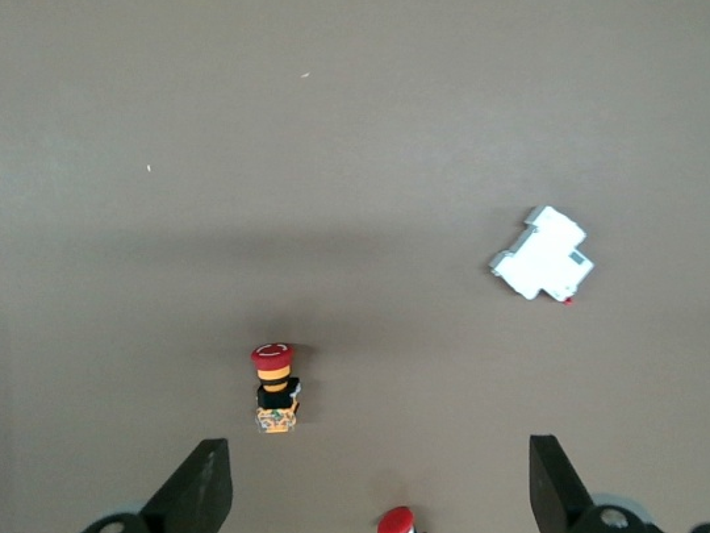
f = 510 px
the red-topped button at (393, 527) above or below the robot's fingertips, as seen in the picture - below
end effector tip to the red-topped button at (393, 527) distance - 38.0cm
